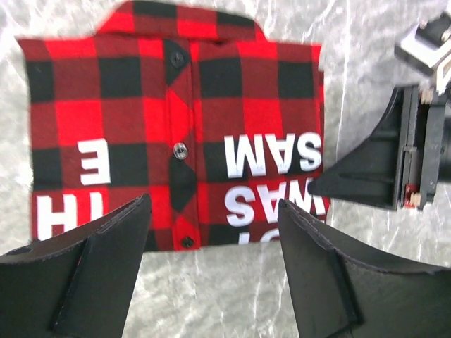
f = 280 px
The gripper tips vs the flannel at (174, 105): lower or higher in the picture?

lower

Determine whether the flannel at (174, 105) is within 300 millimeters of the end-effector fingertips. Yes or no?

yes

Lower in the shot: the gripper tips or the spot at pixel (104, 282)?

the spot at pixel (104, 282)

